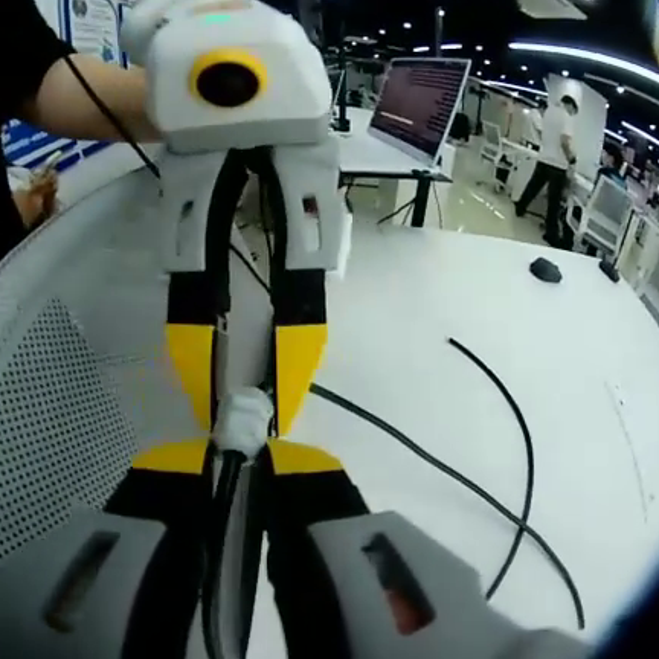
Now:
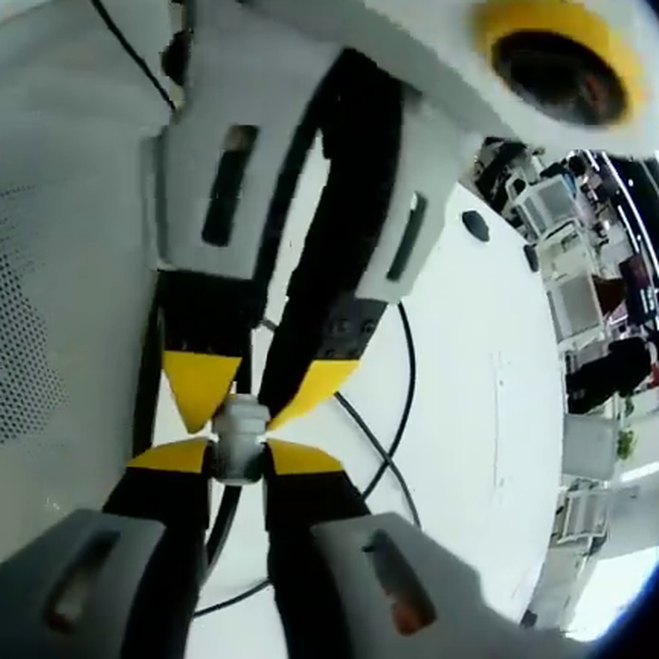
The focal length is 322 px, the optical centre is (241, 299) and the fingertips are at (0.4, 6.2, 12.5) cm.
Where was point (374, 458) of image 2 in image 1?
[508, 528]
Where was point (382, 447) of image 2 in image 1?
[514, 515]
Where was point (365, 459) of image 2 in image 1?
[496, 532]
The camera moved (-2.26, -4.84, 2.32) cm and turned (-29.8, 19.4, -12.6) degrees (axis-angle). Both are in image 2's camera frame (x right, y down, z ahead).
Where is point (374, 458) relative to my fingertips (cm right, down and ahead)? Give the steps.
Same point in image 1: (508, 528)
Lens distortion: too large to triangulate
Depth by eye ≈ 30.3 cm
Right of the camera ≈ 14.7 cm
Down from the camera ≈ 17.6 cm
From the fingertips = (right, down, depth) - fingertips = (14.7, 17.6, 30.3) - (0.4, 6.2, 12.5) = (14.3, 11.4, 17.8) cm
Would the fingertips close on that exact spot? no
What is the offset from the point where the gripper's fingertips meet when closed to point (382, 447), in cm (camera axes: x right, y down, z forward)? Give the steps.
Same point in image 1: (514, 515)
Lens distortion: too large to triangulate
Depth by eye ≈ 30.8 cm
Right of the camera ≈ 15.7 cm
Down from the camera ≈ 16.6 cm
From the fingertips = (right, down, depth) - fingertips = (15.7, 16.6, 30.8) - (0.4, 6.2, 12.5) = (15.3, 10.4, 18.3) cm
Would the fingertips close on that exact spot? no
